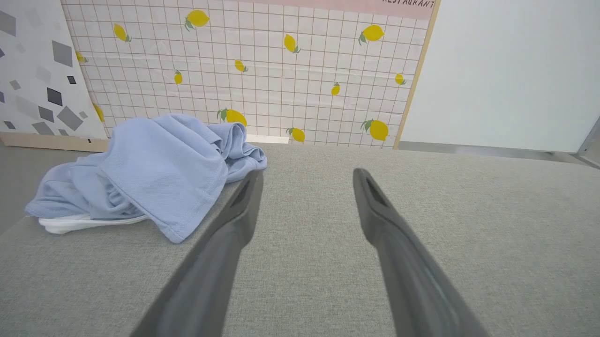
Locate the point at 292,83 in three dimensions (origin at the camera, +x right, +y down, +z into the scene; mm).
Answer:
(-27, -290, 860)

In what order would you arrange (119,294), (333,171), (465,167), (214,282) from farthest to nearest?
(465,167), (333,171), (119,294), (214,282)

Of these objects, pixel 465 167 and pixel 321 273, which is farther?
pixel 465 167

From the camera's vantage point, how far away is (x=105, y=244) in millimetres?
222

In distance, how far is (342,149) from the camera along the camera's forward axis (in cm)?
43.8

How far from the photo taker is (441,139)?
3.877 ft

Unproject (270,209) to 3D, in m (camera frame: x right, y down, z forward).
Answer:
(-0.035, 0.060, 0.275)

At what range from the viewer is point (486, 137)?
1178 millimetres

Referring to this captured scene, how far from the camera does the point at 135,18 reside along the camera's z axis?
2.444ft

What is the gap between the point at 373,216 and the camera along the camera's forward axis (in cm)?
7.9

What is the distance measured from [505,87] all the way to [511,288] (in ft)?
4.056

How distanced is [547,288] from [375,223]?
269 millimetres

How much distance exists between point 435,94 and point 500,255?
3.342ft

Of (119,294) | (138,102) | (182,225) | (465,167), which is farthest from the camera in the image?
(138,102)

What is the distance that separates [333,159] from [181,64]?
2.429 feet

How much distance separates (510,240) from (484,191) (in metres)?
0.103

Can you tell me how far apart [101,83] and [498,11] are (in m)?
1.620

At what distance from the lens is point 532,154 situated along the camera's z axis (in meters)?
1.238

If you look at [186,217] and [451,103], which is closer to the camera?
[186,217]

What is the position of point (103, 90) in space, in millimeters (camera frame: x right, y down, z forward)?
(-777, -273, 871)

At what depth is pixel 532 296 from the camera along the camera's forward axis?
0.646ft

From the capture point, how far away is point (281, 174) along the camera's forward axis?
34.2 centimetres
